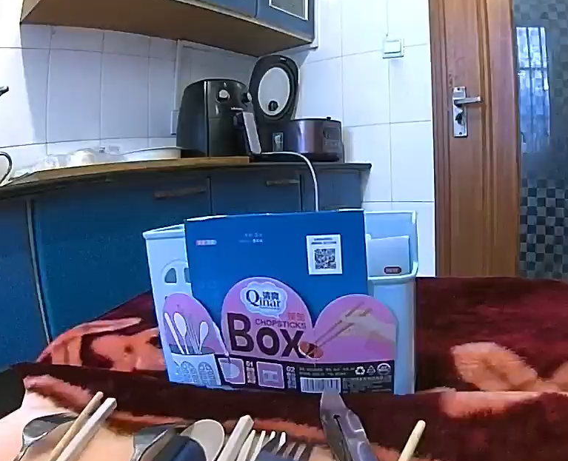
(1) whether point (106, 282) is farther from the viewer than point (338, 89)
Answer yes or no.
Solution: no
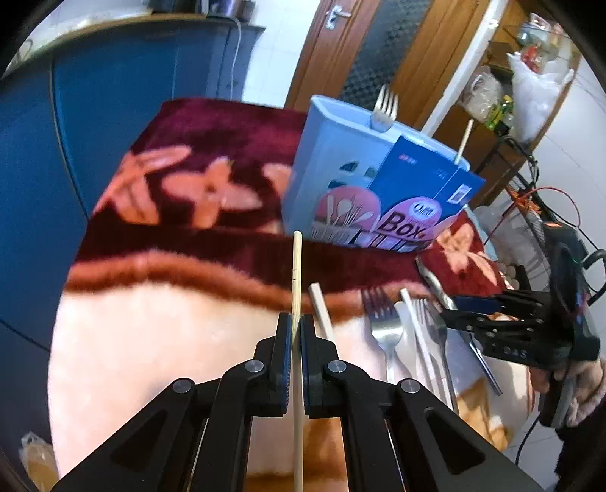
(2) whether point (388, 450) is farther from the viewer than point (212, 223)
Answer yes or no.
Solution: no
